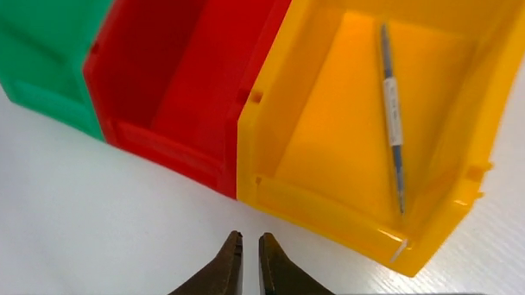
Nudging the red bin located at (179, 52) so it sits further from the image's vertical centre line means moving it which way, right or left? left
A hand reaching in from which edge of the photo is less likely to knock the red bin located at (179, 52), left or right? right
